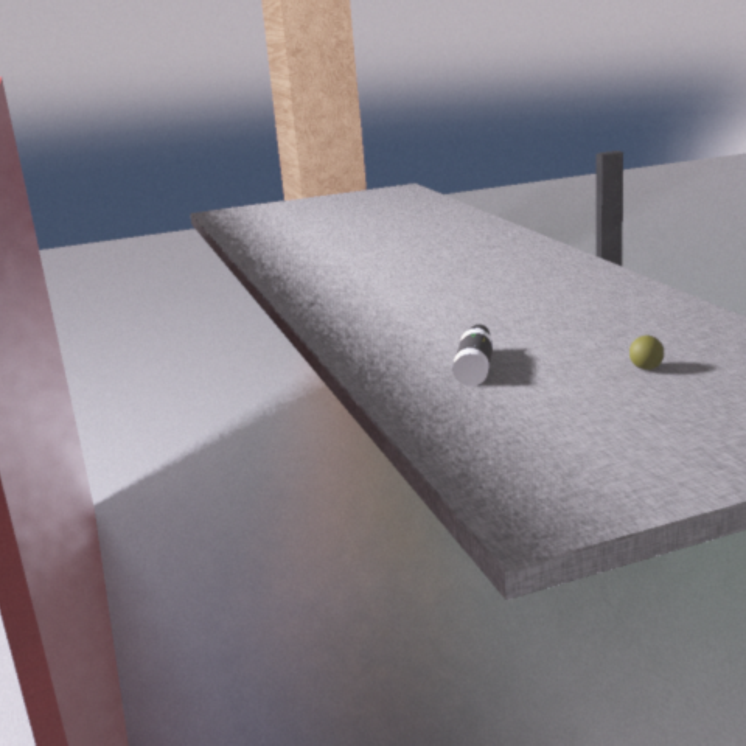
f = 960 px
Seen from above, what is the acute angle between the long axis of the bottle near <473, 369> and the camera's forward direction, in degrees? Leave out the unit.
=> 13
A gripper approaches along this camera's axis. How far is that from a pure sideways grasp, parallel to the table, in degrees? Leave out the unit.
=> 21
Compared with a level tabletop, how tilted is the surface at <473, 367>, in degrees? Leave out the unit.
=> 90
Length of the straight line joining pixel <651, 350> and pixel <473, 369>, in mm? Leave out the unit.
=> 213
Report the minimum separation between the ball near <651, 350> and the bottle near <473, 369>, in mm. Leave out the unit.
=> 167
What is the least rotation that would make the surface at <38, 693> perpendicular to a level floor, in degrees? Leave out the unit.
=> 0
